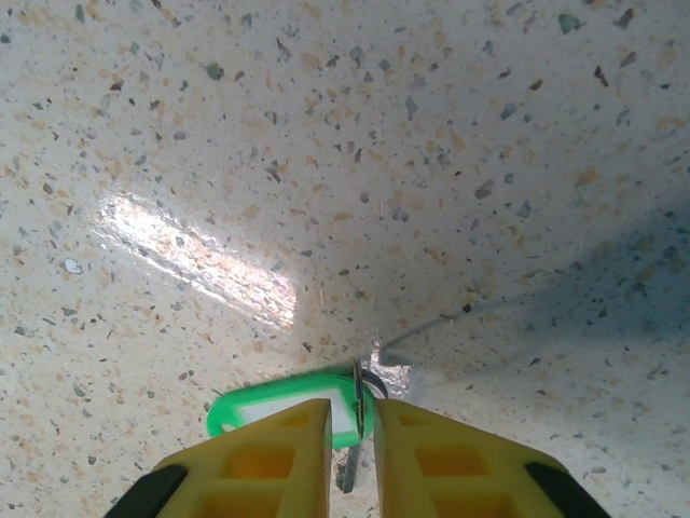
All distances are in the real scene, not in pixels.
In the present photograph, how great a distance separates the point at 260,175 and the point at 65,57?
0.05m

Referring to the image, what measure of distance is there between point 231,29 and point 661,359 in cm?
12.1

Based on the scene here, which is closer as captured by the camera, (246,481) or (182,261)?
(246,481)

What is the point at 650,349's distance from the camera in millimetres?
98

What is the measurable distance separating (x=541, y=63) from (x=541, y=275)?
0.04 m

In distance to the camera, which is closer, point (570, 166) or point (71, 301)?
point (570, 166)

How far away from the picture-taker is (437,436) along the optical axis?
7.2 centimetres

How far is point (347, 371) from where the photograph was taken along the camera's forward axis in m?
0.11

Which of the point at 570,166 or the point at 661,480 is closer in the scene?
the point at 570,166

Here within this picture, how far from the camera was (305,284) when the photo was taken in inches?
4.03

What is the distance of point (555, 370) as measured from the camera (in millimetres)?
102

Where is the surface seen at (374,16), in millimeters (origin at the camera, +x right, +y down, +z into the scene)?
(6, -49, 83)

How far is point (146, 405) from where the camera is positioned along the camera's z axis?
0.393 feet

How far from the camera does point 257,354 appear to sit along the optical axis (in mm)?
110

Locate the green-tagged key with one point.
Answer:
(270, 408)

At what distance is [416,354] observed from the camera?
10.5 cm

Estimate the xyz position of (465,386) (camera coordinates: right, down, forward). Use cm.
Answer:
(3.0, 3.1, 10.6)
